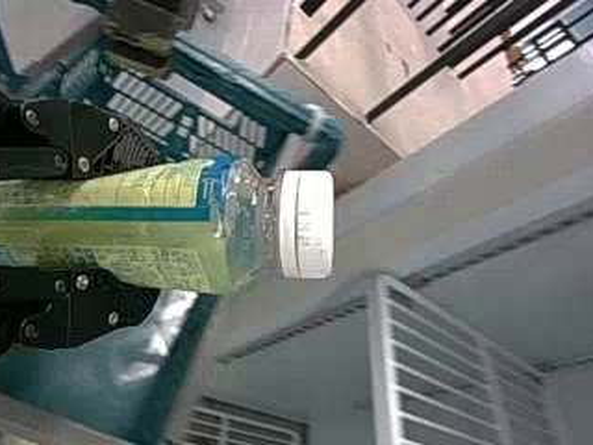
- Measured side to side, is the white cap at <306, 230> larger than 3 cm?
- No.
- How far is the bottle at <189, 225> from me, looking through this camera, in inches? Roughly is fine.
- 5 in.
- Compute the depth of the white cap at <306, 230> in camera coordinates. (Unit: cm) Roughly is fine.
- 14 cm.
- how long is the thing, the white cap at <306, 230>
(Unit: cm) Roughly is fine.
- 4 cm.
